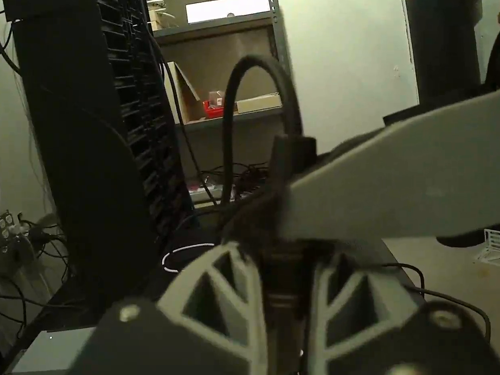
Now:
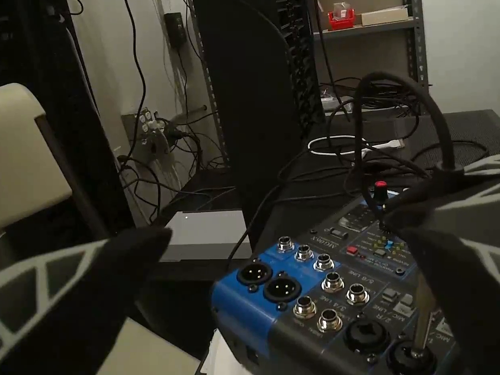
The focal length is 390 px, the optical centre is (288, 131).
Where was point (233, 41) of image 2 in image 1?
[75, 150]
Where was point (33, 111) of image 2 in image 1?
out of view
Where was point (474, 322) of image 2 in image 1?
on the gripper
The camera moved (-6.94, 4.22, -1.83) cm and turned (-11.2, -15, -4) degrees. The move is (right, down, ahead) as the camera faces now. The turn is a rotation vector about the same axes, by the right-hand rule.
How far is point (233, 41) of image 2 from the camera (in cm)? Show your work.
Same point in image 1: (75, 150)
Lens distortion: too large to triangulate
Depth ≈ 63.2 cm
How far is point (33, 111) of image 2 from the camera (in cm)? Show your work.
Same point in image 1: out of view, so can't triangulate
Depth ≈ 60.8 cm
